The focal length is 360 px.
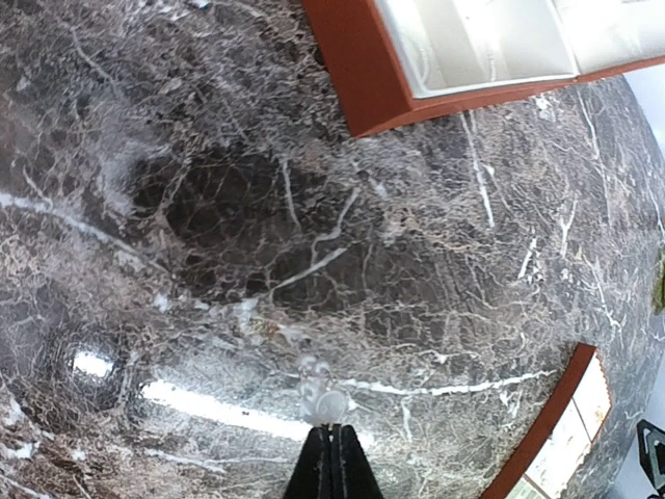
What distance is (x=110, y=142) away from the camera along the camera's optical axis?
0.146 m

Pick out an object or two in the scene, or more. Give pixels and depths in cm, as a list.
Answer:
- counter (208, 208): 16.6 cm

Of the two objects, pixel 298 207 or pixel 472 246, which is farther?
pixel 472 246

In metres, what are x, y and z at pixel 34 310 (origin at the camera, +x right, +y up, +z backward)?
(-0.142, -0.029, -0.134)

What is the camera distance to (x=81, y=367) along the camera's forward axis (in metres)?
0.144

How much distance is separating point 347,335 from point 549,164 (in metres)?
0.237

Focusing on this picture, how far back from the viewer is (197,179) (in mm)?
164

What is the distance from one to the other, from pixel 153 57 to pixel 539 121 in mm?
303

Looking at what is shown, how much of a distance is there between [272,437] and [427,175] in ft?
0.601

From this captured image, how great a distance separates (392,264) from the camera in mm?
208

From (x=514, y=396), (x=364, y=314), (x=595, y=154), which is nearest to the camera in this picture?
(x=364, y=314)

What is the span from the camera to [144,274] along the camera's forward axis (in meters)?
0.156

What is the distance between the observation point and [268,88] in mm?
174

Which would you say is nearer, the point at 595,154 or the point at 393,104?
the point at 393,104

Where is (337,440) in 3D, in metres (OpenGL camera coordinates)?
(0.003, -0.048, -0.082)

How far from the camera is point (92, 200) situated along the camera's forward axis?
0.144 meters

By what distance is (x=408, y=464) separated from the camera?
22.4 cm

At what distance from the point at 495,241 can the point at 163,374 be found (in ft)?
0.765
